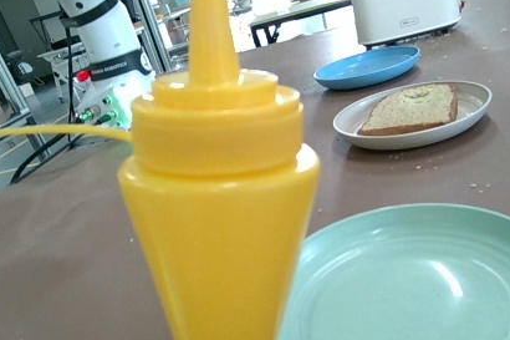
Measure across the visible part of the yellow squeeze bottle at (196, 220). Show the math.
Physical size ≈ 3.7 cm
Edges: (127, 206), (300, 242)
Apparent size = √((300 - 127)² + (242 - 206)²) = 177 px
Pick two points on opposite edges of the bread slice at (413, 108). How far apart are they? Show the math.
Physical size ≈ 11.1 cm
Edges: (368, 116), (457, 101)
Apparent size = √((457 - 368)² + (116 - 101)²) = 90 px
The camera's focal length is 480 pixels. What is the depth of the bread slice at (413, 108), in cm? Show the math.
Distance from the camera = focal length × physical size / apparent size = 480 × 11.1 / 90 = 59.2 cm
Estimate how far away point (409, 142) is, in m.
0.550
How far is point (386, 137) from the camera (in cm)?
54.9
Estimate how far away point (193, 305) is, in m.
0.100
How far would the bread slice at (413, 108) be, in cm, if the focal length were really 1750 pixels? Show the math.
Distance from the camera = focal length × physical size / apparent size = 1750 × 11.1 / 90 = 215.8 cm
